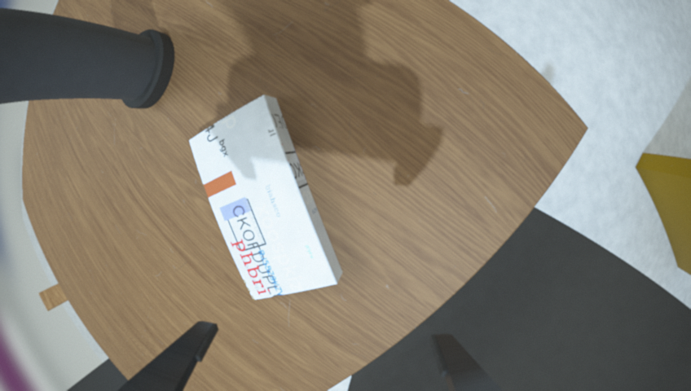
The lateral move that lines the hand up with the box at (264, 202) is two inches to the left.
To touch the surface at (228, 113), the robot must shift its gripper four inches to the left, four inches up and six inches forward.
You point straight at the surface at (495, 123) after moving five inches to the right and four inches up.
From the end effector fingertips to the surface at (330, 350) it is seven inches.
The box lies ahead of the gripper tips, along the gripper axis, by four inches.
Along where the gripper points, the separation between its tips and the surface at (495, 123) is four inches.
